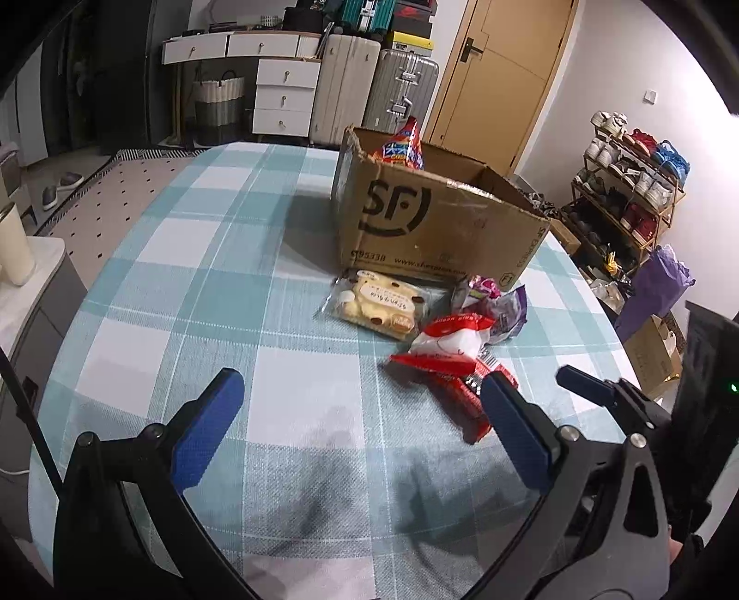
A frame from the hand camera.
Depth reading at point (282, 525)? Report lengths in cm. -> 12.2 cm
Can you tell me which is farther away, point (361, 464) or point (525, 208)? -> point (525, 208)
How far away from the viewer does point (290, 182) sit? Report lengths in cm. -> 38.3 cm
Please compare point (162, 119) and point (516, 488) and say which is nearer to the camera. -> point (516, 488)
Report the point-to-point distance between point (516, 488) and point (282, 525). Report lengths in cm. -> 17.4 cm
